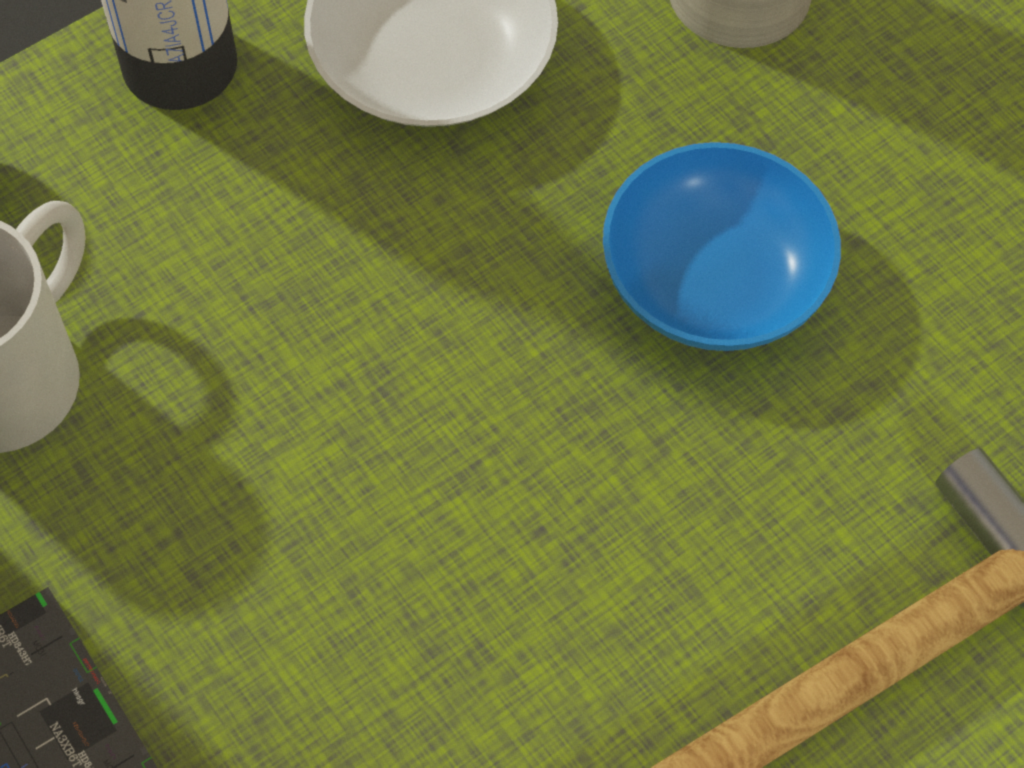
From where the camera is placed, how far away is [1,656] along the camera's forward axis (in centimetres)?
87.6

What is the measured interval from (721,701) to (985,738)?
116 mm

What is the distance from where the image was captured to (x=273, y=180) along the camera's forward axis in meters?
1.01

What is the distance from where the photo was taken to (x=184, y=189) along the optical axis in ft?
3.30

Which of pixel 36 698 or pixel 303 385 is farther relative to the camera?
pixel 303 385

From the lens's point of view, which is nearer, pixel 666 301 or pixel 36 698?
pixel 36 698

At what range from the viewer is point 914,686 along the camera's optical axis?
0.89 meters

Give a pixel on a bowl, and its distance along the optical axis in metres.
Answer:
(430, 54), 1.040 metres

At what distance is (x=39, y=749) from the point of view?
0.86 m

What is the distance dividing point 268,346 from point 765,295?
24.1 cm

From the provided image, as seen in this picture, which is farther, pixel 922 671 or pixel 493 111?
pixel 493 111

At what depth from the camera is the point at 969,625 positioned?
34.58 inches

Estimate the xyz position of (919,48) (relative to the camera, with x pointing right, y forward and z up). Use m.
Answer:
(0.213, 1.048, 0.175)

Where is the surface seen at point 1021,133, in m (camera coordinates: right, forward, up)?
(0.260, 1.024, 0.128)

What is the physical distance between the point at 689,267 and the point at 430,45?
186 mm

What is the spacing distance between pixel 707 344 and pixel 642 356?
0.143ft

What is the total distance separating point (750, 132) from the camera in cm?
102.3

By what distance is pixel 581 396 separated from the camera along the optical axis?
0.95 metres
